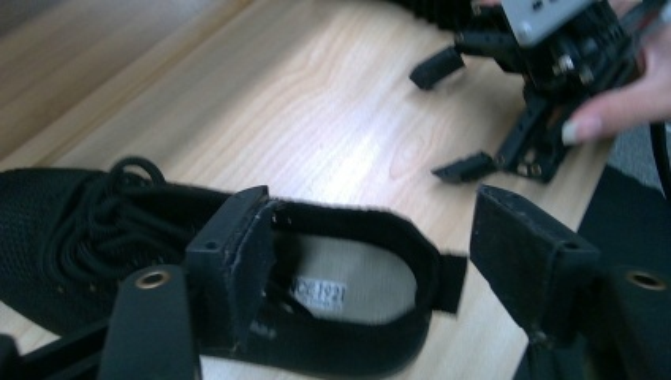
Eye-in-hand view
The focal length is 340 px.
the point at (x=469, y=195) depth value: 25.7 cm.
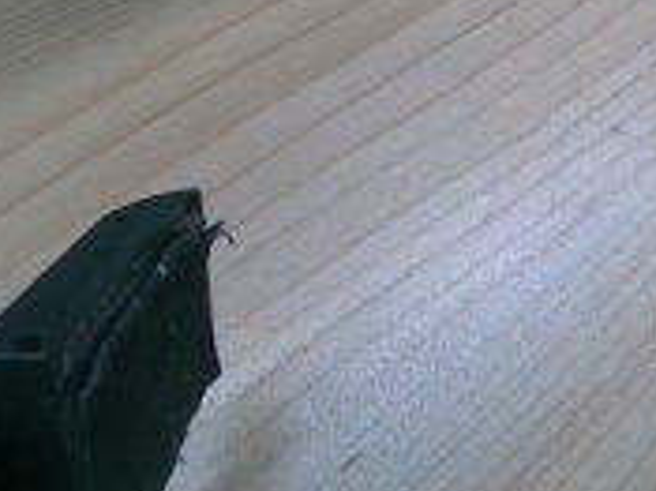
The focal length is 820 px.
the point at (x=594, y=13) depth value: 16.5 cm.
